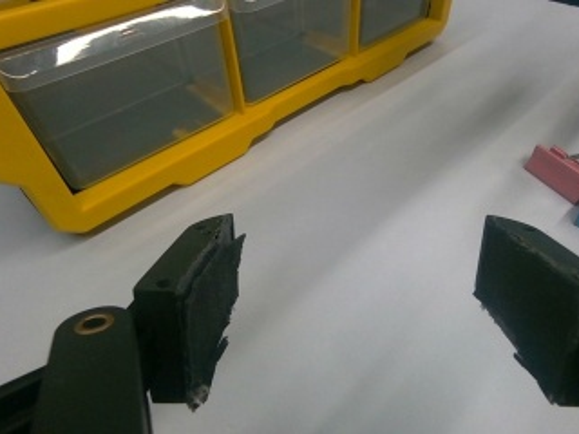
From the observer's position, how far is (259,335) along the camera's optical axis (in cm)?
19.6

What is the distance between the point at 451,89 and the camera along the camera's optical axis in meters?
0.337

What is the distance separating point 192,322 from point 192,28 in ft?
0.634

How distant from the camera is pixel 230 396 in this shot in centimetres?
17.7

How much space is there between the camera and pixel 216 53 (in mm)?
248

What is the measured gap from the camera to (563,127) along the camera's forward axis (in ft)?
0.951

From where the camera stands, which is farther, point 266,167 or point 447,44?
point 447,44

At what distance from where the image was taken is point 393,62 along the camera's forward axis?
0.359m

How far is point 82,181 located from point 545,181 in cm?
28.9

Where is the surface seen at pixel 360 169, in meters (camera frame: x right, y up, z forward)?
(0.051, 0.034, 0.274)

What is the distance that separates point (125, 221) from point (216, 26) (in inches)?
5.18

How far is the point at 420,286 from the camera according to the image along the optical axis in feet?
0.675

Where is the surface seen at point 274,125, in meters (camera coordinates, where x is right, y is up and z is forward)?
(-0.011, 0.073, 0.315)

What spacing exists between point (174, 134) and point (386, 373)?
0.626 feet

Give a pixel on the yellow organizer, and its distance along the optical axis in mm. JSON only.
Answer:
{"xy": [13, 143], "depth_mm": 189}

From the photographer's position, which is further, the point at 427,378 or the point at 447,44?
the point at 447,44

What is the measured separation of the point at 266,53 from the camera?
0.274m

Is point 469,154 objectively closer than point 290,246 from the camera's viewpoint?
No
